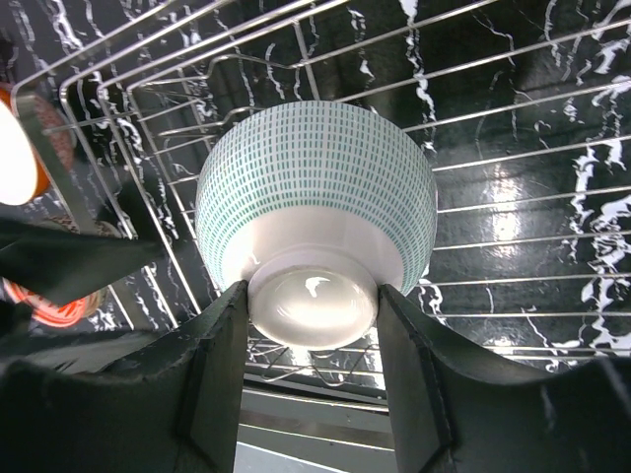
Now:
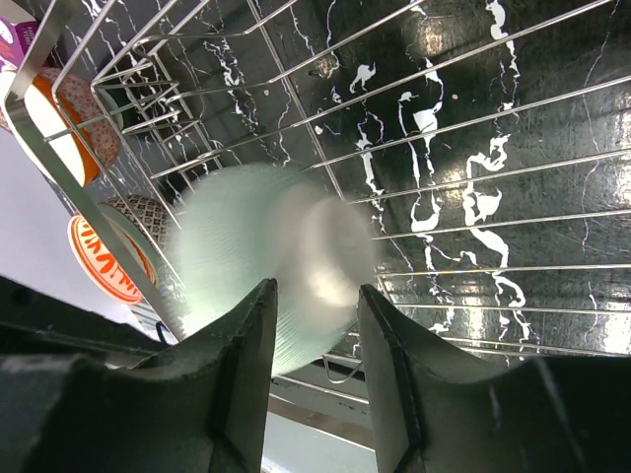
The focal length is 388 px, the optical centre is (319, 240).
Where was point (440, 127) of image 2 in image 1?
hidden
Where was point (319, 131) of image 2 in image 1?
hidden
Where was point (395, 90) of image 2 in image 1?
hidden
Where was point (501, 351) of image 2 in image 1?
hidden
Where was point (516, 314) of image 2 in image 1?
hidden
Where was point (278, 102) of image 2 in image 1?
hidden
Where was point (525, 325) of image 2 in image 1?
hidden
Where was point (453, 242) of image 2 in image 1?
hidden
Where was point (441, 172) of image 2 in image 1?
hidden
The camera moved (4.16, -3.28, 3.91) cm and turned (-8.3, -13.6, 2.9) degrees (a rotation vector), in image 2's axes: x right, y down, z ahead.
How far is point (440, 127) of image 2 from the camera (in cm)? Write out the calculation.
Match in image 1: hidden, so can't triangulate
Estimated depth ≈ 22.5 cm
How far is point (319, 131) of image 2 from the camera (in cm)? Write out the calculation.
Match in image 1: hidden, so can't triangulate
Estimated depth ≈ 27.6 cm
